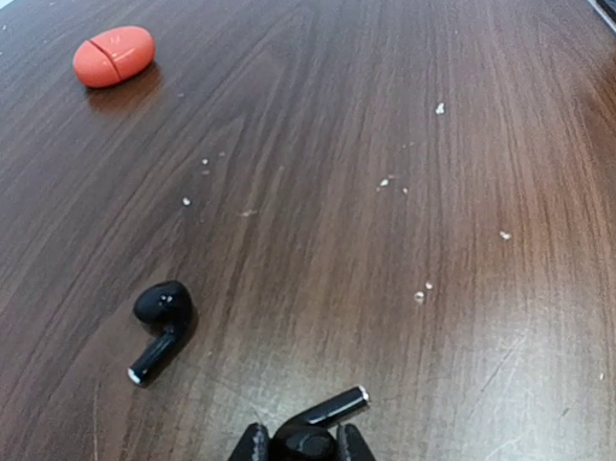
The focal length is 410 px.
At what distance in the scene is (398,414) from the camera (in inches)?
3.95

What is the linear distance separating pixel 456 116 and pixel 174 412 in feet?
0.557

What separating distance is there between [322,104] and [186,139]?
0.065m

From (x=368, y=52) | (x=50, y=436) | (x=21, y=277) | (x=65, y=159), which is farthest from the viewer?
(x=368, y=52)

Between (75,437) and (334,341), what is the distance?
83 millimetres

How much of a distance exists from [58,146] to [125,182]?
5.6 centimetres

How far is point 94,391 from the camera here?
10.3 cm

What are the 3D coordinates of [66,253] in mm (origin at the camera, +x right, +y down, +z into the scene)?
(-90, 9, 133)

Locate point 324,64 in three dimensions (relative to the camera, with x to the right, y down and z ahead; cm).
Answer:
(0.9, -9.0, 20.8)

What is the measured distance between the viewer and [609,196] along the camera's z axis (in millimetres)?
149

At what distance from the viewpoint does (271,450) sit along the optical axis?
0.086 meters

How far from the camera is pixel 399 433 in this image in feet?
0.318

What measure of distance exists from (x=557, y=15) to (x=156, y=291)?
1.258 ft

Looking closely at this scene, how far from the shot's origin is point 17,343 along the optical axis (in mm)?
110

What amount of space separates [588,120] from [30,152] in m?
0.298

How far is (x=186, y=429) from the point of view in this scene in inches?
3.85

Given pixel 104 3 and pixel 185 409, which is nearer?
pixel 185 409

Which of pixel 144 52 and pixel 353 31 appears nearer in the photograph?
pixel 144 52

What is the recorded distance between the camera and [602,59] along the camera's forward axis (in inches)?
9.23

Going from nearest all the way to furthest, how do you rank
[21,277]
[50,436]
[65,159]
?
[50,436]
[21,277]
[65,159]

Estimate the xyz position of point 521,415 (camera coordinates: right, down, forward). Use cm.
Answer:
(6.1, 5.3, 9.7)

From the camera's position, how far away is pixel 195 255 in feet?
0.436

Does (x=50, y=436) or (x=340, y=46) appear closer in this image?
(x=50, y=436)
